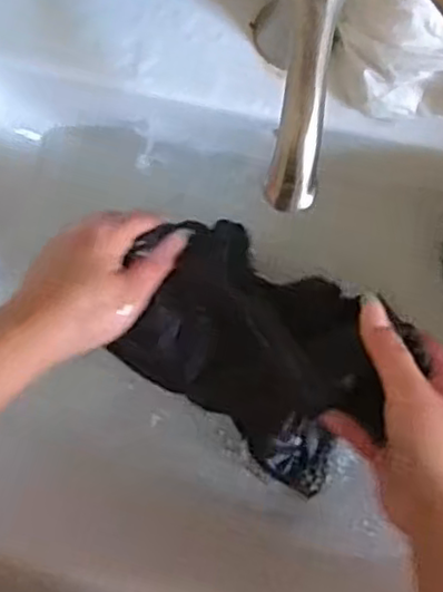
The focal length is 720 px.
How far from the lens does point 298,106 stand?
0.352 meters

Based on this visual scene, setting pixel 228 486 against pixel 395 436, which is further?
pixel 228 486

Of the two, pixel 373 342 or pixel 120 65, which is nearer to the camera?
pixel 373 342

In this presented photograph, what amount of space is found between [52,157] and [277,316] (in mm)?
233

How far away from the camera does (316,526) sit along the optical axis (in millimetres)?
532

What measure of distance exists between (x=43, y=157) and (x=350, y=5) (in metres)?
0.267

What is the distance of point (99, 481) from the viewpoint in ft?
1.715

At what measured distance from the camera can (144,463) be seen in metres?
0.532

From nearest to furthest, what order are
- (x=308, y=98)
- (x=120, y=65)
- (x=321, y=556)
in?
(x=308, y=98), (x=120, y=65), (x=321, y=556)

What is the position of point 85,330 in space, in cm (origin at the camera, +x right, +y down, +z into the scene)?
(-7.9, 1.8, 42.1)

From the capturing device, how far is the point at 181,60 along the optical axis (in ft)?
1.556

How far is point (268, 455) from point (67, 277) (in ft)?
0.672

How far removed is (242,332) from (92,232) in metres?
0.113

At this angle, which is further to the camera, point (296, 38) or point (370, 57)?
point (370, 57)

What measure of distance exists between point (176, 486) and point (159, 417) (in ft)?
0.156

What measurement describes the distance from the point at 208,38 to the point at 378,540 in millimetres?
358

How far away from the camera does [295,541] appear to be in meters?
0.533

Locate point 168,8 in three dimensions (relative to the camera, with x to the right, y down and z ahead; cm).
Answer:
(-3.7, -20.0, 47.6)

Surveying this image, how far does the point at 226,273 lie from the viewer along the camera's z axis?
47.4 cm

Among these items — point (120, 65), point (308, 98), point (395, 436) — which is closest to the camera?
point (308, 98)

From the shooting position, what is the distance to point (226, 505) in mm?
537

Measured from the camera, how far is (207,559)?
532 millimetres

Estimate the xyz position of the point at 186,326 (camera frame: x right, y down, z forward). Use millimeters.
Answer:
(-23, 17, 470)
